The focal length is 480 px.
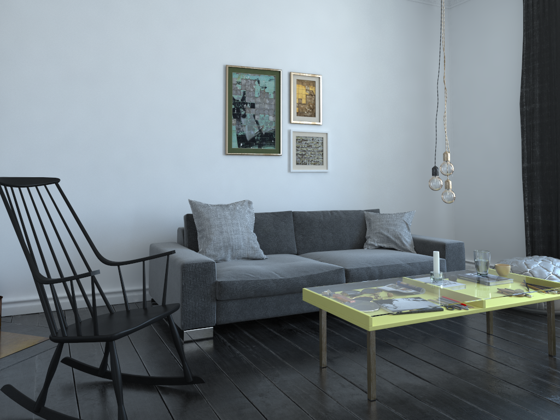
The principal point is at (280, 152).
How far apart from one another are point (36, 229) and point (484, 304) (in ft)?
10.2

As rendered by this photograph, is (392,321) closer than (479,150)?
Yes

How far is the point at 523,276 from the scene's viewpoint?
28.8ft

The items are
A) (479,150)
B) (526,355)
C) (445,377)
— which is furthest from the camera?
(479,150)

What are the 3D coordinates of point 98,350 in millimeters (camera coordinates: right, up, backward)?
(-1060, -1152, -2806)

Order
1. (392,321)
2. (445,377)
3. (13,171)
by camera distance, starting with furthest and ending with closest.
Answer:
(13,171) → (445,377) → (392,321)

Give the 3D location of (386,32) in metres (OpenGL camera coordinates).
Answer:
(1.15, 1.29, -5.19)

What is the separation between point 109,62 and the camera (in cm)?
392

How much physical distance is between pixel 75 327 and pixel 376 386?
1.42m

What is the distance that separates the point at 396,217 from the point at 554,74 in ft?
6.20

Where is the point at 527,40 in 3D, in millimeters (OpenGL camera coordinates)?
(2332, 1054, -4539)

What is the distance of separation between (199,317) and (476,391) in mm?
1587

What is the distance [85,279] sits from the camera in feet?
12.3

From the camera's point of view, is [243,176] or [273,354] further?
[243,176]

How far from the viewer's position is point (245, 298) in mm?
3116

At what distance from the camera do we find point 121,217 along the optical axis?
390cm

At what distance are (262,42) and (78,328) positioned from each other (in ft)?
10.5

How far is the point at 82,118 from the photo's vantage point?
150 inches

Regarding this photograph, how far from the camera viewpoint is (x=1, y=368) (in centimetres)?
253

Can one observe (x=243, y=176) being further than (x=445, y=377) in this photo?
Yes

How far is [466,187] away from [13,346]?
14.6 ft

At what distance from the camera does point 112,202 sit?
3.87m

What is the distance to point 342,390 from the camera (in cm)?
226
